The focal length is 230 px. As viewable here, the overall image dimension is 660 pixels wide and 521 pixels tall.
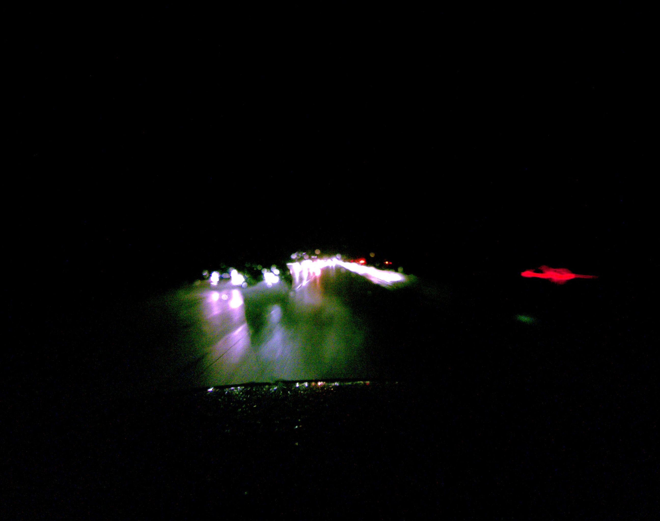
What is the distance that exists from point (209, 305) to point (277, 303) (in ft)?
9.05

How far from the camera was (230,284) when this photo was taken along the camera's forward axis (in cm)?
1453

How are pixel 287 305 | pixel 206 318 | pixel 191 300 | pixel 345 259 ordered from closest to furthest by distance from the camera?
pixel 345 259 < pixel 206 318 < pixel 287 305 < pixel 191 300

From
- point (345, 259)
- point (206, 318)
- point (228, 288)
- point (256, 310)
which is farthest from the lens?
point (228, 288)

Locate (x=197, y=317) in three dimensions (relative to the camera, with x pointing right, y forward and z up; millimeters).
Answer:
(-4282, 7415, -1741)

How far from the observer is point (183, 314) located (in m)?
7.92

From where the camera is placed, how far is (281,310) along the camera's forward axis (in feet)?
26.3

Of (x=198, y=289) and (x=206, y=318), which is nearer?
(x=206, y=318)

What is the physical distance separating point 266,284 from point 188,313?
3028 mm

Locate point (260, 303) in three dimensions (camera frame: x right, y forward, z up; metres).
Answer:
(-3.01, 9.85, -1.70)

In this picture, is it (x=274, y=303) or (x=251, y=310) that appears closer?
(x=251, y=310)

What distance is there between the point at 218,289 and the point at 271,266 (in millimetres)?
4827

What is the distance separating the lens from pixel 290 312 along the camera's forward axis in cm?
757

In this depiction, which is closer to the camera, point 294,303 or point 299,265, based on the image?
point 294,303

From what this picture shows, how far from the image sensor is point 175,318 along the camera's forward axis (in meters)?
7.27

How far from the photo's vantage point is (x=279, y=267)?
11.9 m

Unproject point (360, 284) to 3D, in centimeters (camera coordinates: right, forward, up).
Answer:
(198, 1548, -139)

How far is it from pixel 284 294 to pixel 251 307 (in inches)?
106

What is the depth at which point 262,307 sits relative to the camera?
9.86m

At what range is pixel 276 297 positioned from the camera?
10.8m

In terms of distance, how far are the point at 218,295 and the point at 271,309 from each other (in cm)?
514

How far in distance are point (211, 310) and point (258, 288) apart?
6.69ft

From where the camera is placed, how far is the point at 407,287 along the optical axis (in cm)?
917
